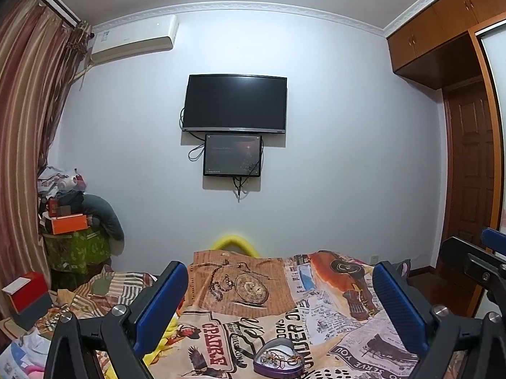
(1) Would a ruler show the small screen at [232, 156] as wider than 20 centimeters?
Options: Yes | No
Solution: Yes
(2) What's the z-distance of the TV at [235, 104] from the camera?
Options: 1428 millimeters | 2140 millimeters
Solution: 1428 millimeters
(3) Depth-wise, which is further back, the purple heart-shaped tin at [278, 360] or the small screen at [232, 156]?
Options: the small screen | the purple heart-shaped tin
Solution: the small screen
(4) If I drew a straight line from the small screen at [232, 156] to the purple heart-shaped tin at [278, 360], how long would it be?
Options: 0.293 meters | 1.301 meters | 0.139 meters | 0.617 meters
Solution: 1.301 meters
